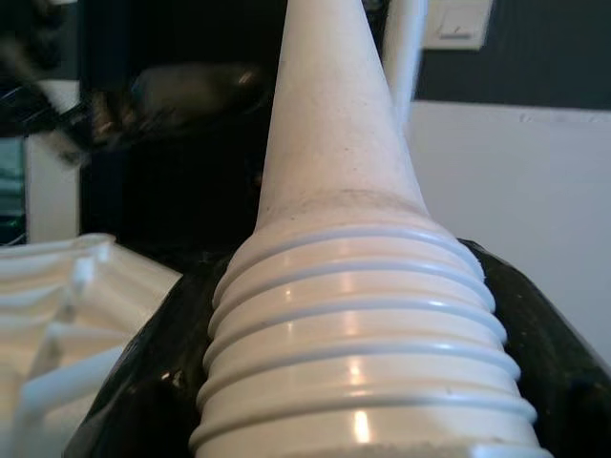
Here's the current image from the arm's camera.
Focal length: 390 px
how far is the spot at pixel [314, 141] from the spot at pixel [180, 329] in real life
4.3 centimetres
distance camera the spot at pixel [180, 329]
6.5 centimetres
Find the distance between the spot at pixel [272, 241] and the camera.
6.1 centimetres
Depth reading at the spot at pixel [489, 311]?
6.6 centimetres
Would you say the spot at pixel [224, 323] lies more than 15 centimetres from where the camera is? Reply YES or NO.
NO
Depth to the spot at pixel [314, 141], please.
7.8 centimetres
